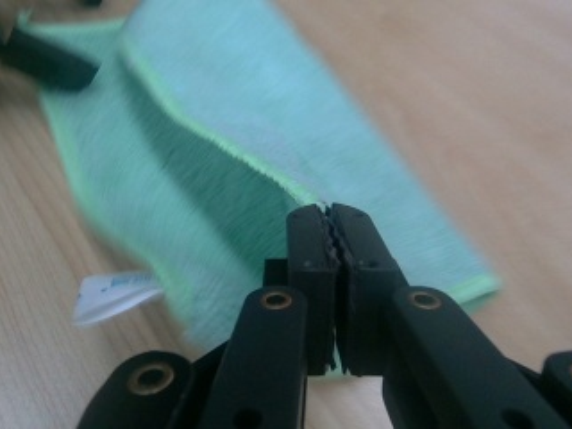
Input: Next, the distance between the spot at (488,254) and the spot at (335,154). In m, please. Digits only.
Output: 0.086
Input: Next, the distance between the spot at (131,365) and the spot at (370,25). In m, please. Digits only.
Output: 0.253
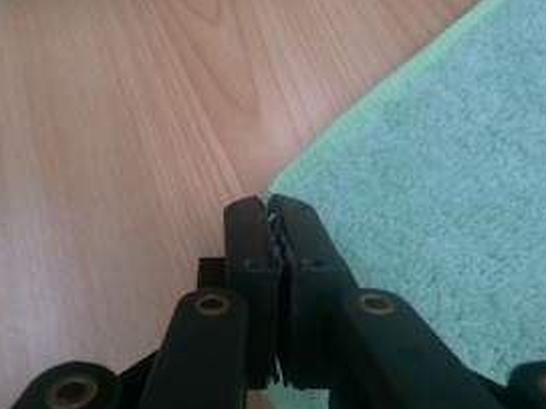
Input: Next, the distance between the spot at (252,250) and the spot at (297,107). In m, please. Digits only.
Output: 0.070
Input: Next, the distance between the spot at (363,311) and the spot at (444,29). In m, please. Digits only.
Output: 0.119
